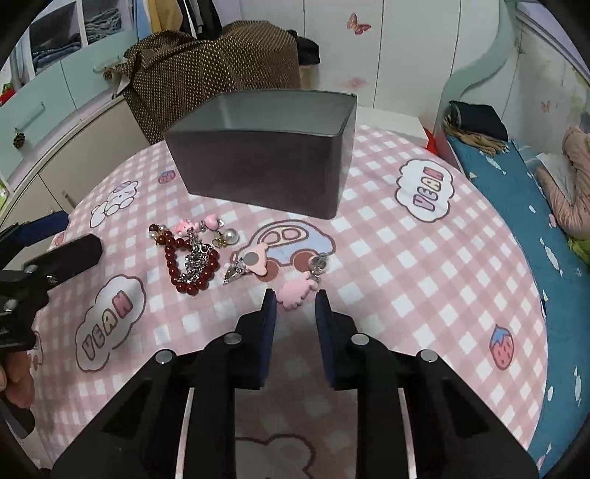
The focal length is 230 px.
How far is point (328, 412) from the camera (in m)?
0.090
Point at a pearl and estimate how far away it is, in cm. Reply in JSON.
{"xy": [230, 235], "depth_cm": 15.4}
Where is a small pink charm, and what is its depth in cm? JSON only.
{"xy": [294, 292], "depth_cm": 13.4}
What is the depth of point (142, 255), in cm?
15.8
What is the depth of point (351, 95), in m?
0.163
